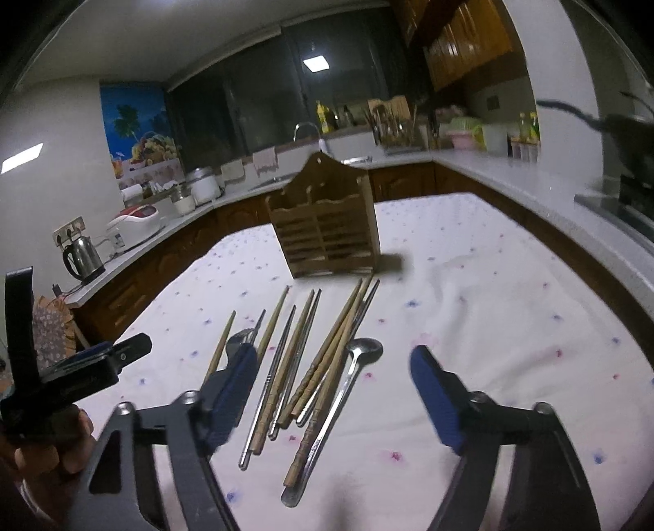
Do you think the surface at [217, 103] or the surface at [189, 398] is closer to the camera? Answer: Looks like the surface at [189, 398].
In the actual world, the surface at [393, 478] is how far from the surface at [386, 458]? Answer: That's roughly 1.7 centimeters.
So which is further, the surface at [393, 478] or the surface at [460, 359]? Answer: The surface at [460, 359] is further away.
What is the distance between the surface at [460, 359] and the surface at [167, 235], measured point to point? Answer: The distance is about 139.9 centimeters.
